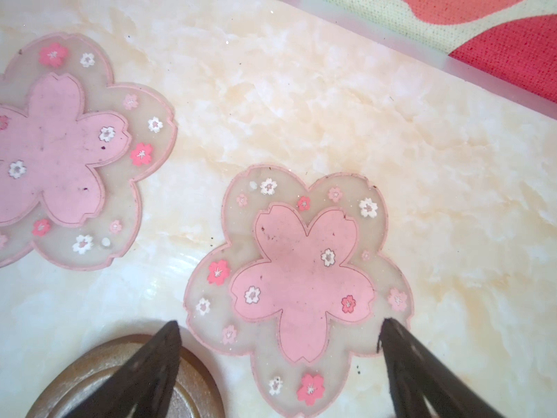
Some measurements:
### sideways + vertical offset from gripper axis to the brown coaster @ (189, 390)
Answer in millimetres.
52 to the left, then 65 down

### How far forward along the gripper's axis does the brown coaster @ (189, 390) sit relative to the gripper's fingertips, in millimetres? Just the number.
13

